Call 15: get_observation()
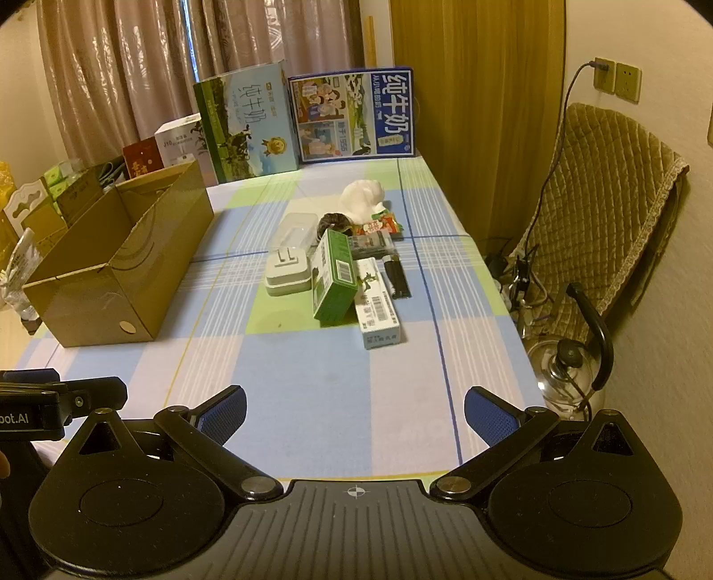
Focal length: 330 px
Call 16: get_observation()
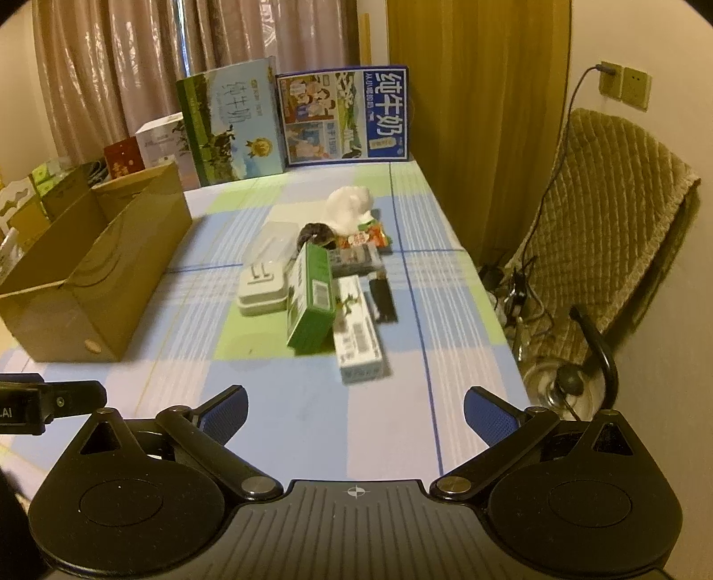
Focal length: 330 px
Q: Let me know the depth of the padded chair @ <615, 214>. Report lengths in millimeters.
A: Around 528 mm
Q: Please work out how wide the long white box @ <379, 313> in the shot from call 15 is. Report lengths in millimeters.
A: Around 40 mm
